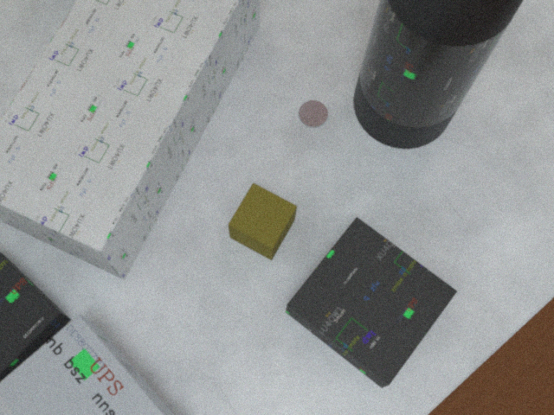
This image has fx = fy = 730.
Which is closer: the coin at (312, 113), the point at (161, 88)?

the point at (161, 88)

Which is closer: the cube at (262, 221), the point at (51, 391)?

the point at (51, 391)

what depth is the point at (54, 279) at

0.512 meters

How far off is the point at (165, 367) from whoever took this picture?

0.495 meters

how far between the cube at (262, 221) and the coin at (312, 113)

0.108 meters

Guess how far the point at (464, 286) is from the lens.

0.518 meters

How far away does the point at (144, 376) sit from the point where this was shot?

0.493 meters

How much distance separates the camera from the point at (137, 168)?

0.450 meters

